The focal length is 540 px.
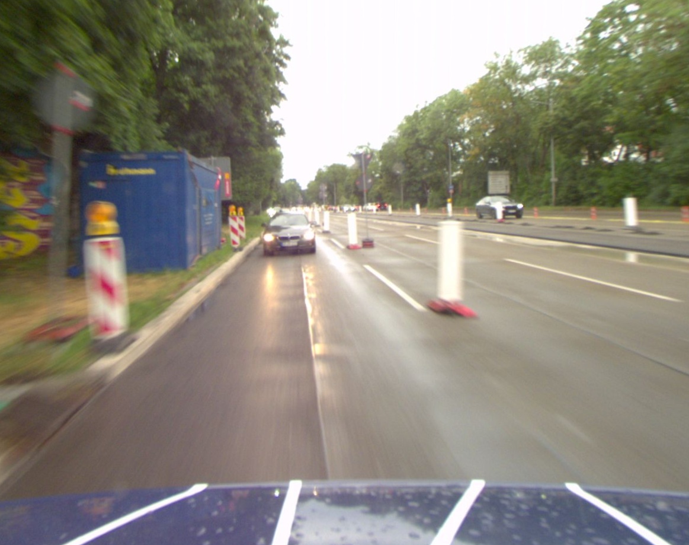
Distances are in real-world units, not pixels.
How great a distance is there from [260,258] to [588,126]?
35.1 m

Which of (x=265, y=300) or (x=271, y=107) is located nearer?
(x=265, y=300)

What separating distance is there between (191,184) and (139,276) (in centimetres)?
248

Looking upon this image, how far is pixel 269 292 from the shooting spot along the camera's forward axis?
1079 centimetres

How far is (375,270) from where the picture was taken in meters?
13.6

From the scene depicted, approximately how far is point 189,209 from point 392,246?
9615 millimetres

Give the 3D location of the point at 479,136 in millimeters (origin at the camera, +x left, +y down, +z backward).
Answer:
(-14075, -14457, -57365)

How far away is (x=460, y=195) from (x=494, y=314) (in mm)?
72934

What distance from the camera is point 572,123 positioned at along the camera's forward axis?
46035 millimetres

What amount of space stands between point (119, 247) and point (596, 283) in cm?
990

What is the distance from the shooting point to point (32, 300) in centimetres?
963

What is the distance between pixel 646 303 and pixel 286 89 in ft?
125

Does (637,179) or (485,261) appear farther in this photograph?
(637,179)

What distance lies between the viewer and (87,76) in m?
7.44

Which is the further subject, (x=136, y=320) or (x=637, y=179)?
(x=637, y=179)

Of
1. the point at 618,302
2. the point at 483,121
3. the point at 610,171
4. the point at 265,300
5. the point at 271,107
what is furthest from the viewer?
the point at 483,121

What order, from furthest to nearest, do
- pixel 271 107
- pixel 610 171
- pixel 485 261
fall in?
1. pixel 610 171
2. pixel 271 107
3. pixel 485 261

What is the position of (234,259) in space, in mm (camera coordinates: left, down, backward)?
(3450, -399, -16402)

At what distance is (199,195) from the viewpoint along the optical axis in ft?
44.2

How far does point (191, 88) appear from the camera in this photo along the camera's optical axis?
2613 cm

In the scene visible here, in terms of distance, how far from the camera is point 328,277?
12804 mm

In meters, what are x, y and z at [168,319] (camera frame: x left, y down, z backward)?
(2.59, 0.69, -7.78)

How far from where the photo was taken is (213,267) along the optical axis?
1388 cm
